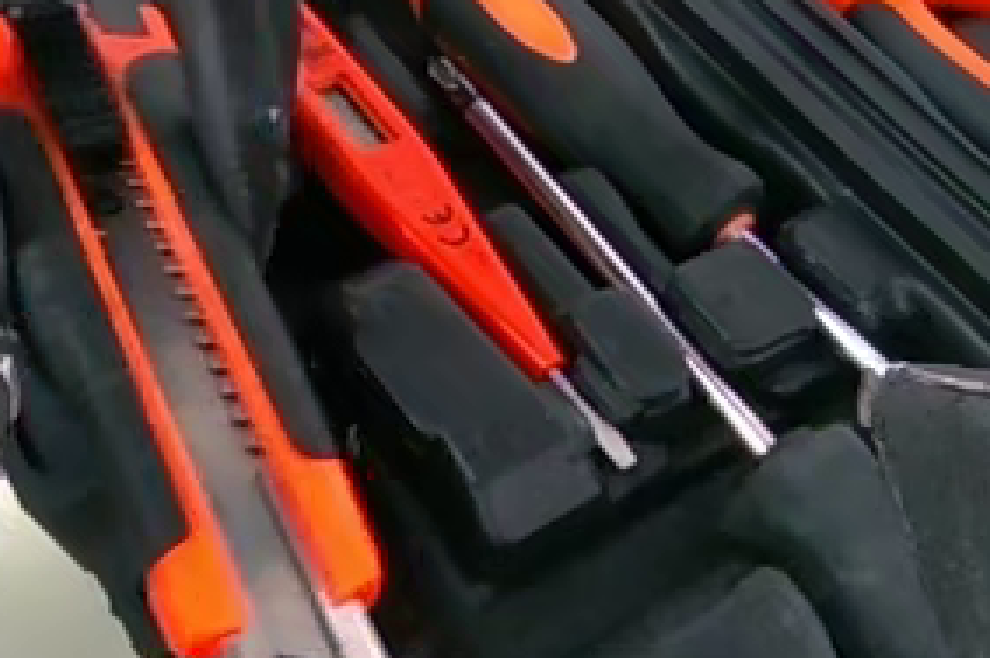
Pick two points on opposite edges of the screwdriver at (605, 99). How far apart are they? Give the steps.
True size ~ 2.2 cm
Endpoints: (556, 152), (642, 61)
Apparent size = sqrt((642 - 556)**2 + (152 - 61)**2) = 125 px
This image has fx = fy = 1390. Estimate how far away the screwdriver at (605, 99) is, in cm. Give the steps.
Depth = focal length * true size / apparent size = 1390 * 2.2 / 125 = 24.5 cm
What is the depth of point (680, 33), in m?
0.25
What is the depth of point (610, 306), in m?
0.22
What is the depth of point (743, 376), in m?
0.21
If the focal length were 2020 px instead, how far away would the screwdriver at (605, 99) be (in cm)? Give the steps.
Depth = focal length * true size / apparent size = 2020 * 2.2 / 125 = 35.6 cm
